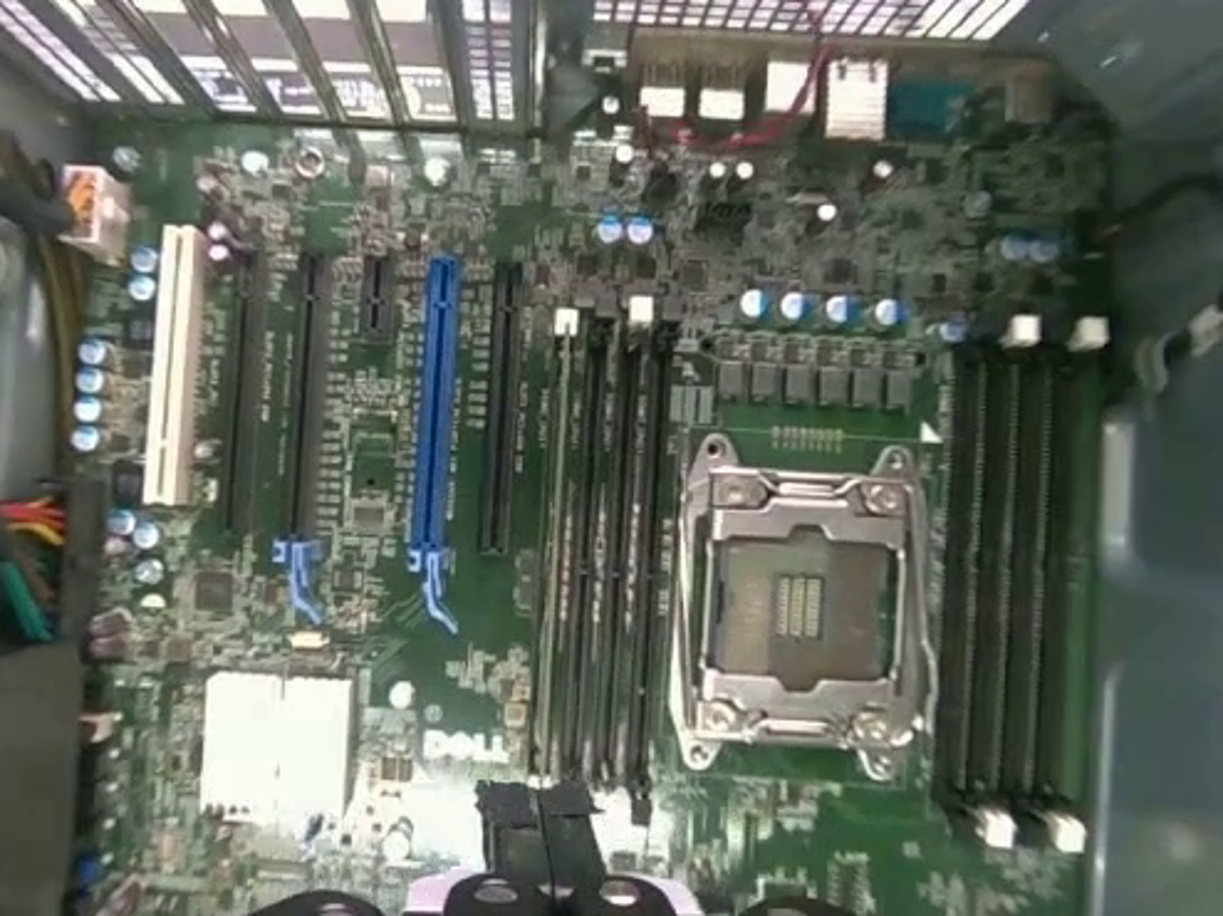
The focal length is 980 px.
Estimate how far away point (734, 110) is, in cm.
29.4
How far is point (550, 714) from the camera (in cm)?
30.0
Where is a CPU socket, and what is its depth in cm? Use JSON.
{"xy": [800, 630], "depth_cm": 29.8}
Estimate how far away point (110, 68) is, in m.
0.277
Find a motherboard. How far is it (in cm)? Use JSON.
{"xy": [652, 474], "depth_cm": 29.9}
